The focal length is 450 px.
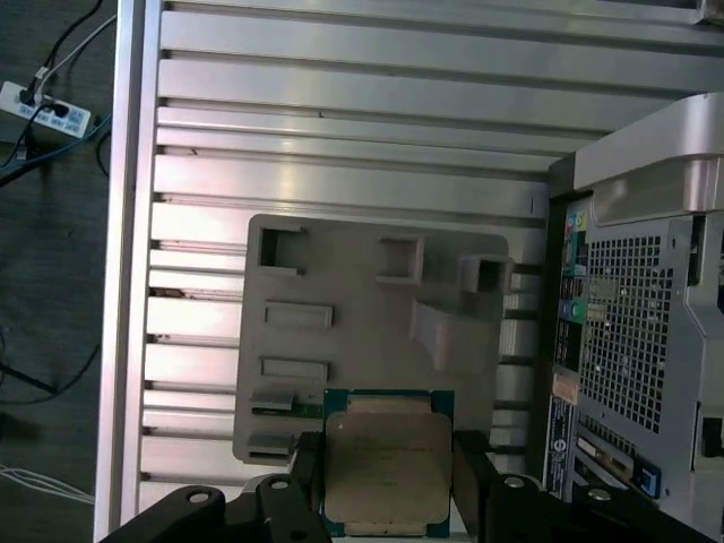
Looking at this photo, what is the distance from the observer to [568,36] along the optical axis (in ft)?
1.243

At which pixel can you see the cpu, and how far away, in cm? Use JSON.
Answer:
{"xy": [389, 466], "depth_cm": 15.1}

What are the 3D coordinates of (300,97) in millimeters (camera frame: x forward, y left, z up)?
(373, 50, 151)

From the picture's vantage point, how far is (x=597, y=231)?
0.318 metres

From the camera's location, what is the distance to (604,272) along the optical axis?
30.7 cm

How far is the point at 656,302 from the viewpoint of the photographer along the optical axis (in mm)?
252

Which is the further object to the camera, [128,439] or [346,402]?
[128,439]

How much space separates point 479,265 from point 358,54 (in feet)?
0.666

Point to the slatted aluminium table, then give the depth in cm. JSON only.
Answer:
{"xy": [338, 114], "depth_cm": 37.8}

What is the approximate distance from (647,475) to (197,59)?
43.6cm

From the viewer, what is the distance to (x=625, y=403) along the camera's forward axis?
0.279m

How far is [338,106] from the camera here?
37.5cm

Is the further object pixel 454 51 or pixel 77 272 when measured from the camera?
pixel 77 272

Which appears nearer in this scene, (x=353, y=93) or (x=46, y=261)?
(x=353, y=93)

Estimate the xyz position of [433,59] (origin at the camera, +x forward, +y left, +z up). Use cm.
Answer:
(37.6, -6.2, 18.5)

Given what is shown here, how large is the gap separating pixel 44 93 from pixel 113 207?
1.076m

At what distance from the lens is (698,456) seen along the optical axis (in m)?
0.219

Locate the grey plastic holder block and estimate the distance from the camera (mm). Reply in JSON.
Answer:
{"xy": [338, 261], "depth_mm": 372}

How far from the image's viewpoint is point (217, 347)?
1.241 ft

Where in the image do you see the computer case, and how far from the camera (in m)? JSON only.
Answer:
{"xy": [645, 295], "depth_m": 0.264}

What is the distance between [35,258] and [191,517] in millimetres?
1364
